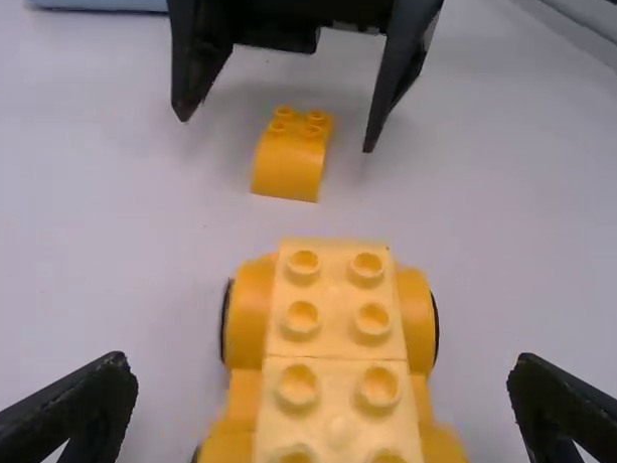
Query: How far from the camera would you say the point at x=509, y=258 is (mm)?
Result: The point at x=509, y=258 sits about 167 mm away.
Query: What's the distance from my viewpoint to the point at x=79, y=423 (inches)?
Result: Its depth is about 3 in.
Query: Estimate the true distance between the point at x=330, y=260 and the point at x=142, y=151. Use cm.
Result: approx 15 cm
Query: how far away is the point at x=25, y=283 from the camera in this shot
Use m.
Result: Approximately 0.15 m.
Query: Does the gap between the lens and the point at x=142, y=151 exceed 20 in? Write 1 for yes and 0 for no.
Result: 0
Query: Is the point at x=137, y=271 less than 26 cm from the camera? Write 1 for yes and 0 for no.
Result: 1
